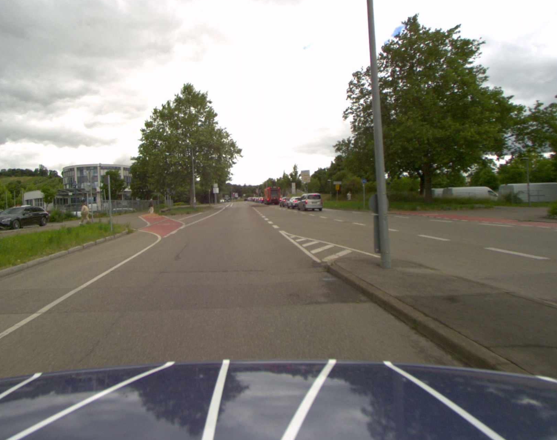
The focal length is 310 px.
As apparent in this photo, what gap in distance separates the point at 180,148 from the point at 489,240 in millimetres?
34198

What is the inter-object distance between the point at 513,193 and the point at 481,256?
30375mm

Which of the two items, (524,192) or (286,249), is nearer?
(286,249)

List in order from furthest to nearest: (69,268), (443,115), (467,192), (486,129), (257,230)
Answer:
(467,192) → (443,115) → (486,129) → (257,230) → (69,268)

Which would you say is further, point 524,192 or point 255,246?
point 524,192

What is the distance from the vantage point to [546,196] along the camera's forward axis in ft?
116

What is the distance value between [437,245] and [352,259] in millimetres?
3791

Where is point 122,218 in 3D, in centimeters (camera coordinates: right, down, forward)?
(-1515, -12, 2815)

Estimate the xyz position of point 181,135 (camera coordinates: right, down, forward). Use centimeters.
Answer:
(-1341, -1146, 4047)

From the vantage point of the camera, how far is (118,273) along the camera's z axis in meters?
7.03

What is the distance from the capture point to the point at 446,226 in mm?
16619

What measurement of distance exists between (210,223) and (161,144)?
87.8ft

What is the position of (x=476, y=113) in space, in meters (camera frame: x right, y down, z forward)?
(14.07, -7.86, 25.48)

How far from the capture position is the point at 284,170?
77.9m

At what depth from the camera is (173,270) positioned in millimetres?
7401

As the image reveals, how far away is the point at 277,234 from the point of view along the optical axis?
49.0ft

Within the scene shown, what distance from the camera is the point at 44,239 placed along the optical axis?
1160 cm

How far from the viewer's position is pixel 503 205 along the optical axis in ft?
106

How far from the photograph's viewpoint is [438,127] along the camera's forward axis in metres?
28.4

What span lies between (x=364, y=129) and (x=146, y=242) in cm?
2702

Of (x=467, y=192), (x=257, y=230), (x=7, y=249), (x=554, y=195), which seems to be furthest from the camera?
(x=467, y=192)

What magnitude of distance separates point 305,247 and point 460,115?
79.7ft

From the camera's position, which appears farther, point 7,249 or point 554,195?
point 554,195
